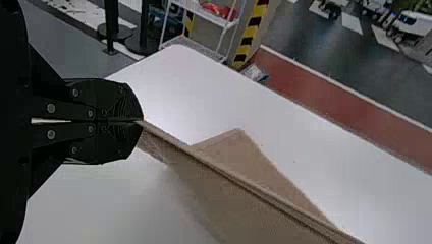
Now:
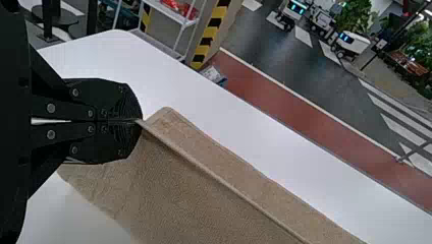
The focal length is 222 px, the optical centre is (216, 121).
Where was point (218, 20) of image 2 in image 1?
[258, 19]
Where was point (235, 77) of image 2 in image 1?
[278, 74]
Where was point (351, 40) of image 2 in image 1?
[412, 20]
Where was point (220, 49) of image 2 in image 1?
[261, 46]
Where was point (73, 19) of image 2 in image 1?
[128, 33]
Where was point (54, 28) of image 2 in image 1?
[114, 43]
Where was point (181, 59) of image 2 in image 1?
[223, 60]
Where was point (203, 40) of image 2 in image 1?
[243, 39]
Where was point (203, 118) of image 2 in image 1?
[251, 116]
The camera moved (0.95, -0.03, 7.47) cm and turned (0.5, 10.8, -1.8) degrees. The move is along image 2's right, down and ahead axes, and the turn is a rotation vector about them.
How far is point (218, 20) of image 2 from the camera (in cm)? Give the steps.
Match in image 1: (258, 19)
Lens distortion: small
Without the rotation = (258, 19) rotated by (-0.5, -10.8, 1.8) degrees = (219, 24)
Parallax in y = 24 - 20 = 4 px, too small to triangulate
Depth ≈ 196.2 cm
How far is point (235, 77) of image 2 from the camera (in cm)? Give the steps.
Match in image 1: (278, 74)
Lens distortion: small
Without the rotation = (278, 74) rotated by (-0.5, -10.8, 1.8) degrees = (236, 79)
Parallax in y = 79 - 77 = 2 px, too small to triangulate
Depth ≈ 253.7 cm
